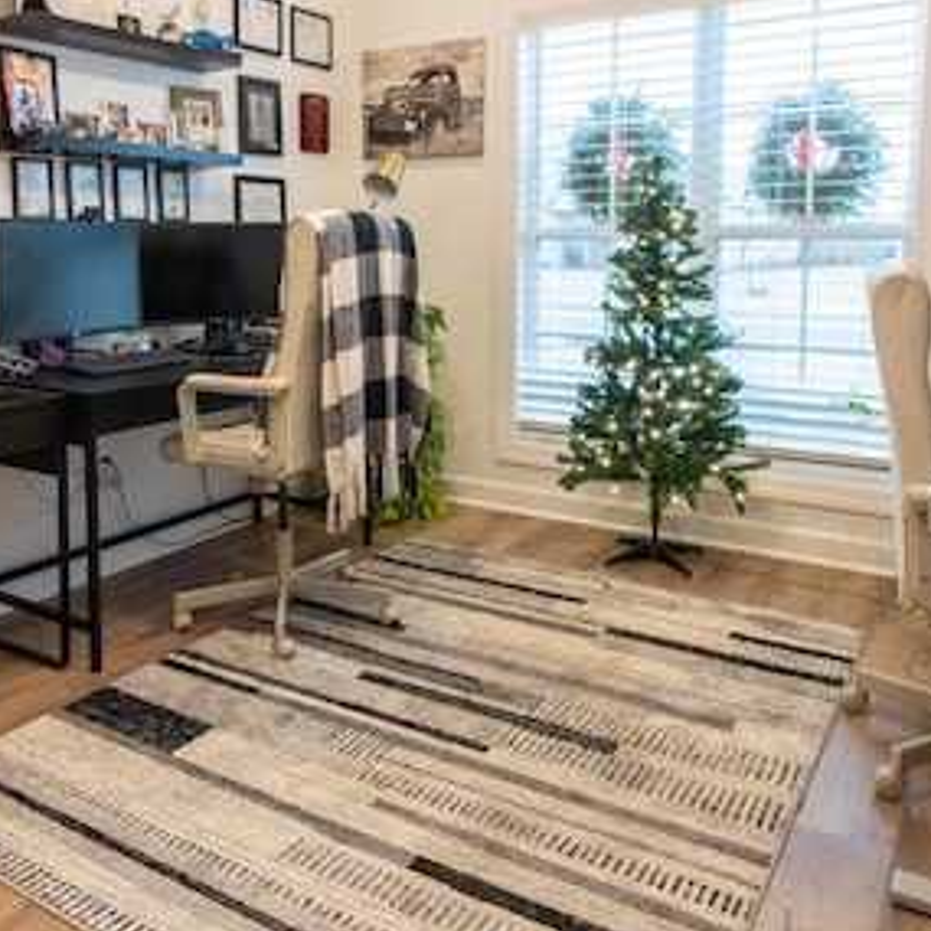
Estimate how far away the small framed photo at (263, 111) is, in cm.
408.6
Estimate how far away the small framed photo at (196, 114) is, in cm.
376.2
